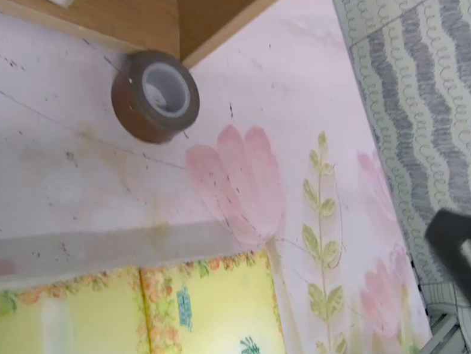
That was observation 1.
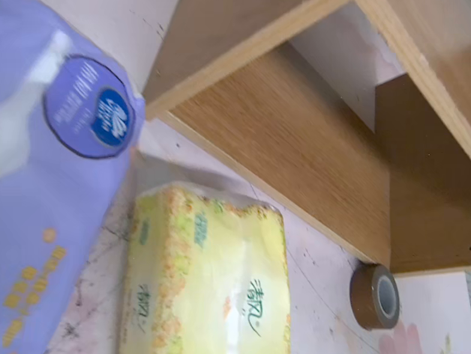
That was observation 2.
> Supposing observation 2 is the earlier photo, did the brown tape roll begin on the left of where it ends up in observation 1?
no
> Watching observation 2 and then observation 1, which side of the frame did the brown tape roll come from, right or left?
right
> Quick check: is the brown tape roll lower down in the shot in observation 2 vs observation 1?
yes
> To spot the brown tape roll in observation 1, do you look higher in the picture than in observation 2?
yes
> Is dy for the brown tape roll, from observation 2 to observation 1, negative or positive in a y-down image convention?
negative
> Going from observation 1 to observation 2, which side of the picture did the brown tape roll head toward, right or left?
right
